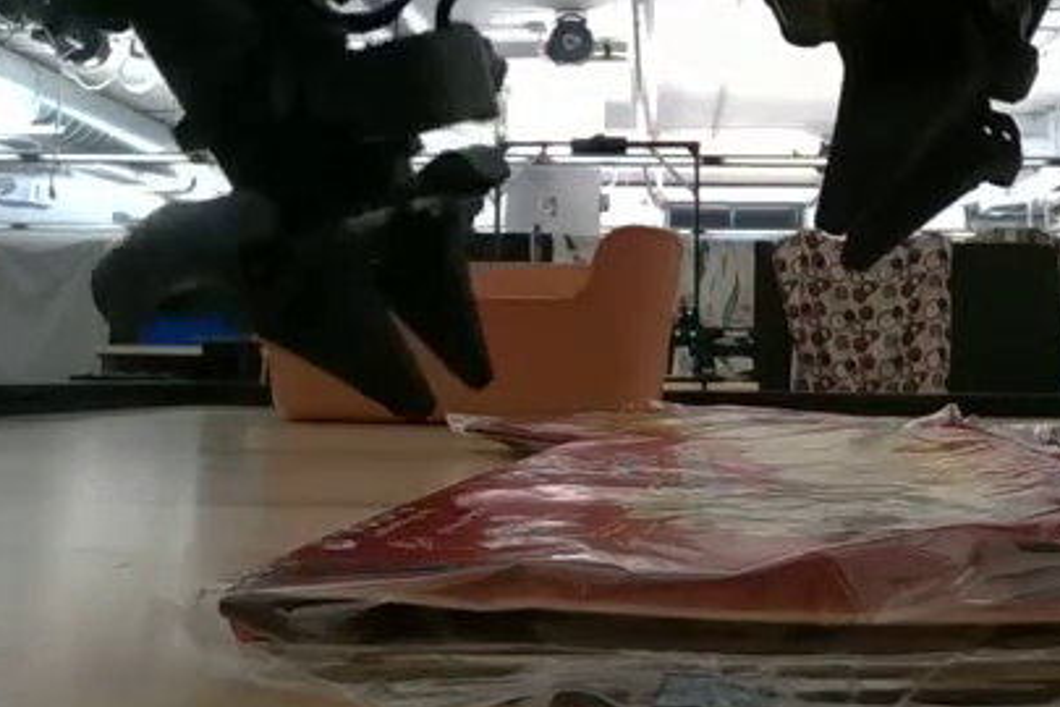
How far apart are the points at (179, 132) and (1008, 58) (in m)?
0.314
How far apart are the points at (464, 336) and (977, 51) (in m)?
0.221
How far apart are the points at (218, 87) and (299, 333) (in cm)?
9.2
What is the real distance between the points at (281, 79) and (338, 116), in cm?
2.6
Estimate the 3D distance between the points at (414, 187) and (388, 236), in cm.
2.7
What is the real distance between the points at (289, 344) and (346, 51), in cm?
11.8
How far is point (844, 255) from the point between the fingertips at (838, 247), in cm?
2.0
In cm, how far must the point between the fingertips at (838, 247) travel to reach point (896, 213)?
3.5
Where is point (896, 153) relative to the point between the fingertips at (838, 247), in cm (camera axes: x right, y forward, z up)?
1.3, -3.3, 3.1
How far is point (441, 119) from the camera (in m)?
0.286
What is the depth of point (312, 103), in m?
0.296
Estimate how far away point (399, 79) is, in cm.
28.4
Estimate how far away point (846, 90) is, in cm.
30.3
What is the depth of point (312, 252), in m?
0.282
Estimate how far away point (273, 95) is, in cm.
30.0
